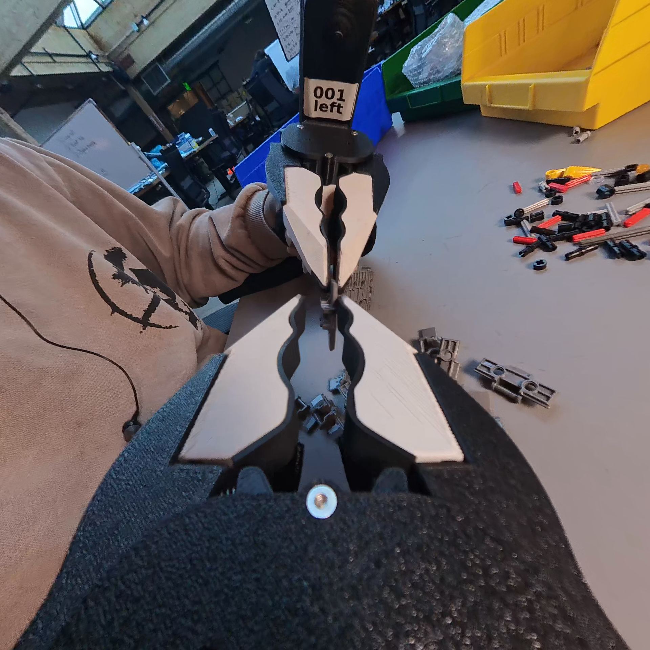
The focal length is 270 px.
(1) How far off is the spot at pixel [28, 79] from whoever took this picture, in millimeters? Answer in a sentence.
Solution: The depth is 4251 mm.
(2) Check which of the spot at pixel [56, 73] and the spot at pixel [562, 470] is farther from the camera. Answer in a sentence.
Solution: The more distant is the spot at pixel [56, 73].
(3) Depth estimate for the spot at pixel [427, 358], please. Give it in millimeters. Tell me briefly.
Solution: Looks like 93 mm.
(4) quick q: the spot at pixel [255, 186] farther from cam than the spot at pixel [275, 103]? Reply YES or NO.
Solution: NO.
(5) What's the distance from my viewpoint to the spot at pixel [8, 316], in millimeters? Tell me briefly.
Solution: Estimated at 186 mm.
